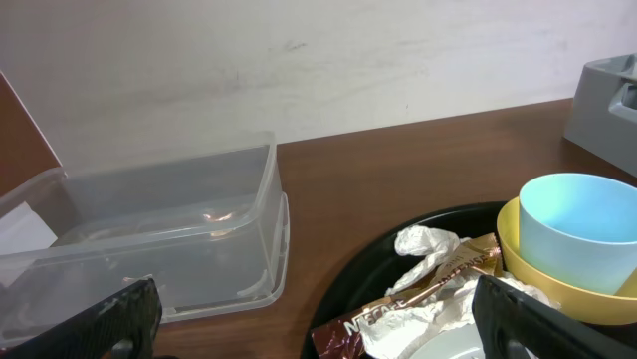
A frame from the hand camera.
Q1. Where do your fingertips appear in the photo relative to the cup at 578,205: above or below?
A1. below

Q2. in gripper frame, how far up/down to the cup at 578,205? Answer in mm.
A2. down by 55

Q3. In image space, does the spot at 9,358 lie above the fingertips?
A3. no

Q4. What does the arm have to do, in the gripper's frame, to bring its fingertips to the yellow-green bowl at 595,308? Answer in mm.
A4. right by 184; down by 98; forward by 83

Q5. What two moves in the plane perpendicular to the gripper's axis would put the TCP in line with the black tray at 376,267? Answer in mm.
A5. right by 56; down by 143

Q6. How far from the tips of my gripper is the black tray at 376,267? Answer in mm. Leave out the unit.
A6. 233

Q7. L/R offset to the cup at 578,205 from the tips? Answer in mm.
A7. right by 202

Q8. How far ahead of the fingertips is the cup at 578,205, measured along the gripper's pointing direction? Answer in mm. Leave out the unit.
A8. 144

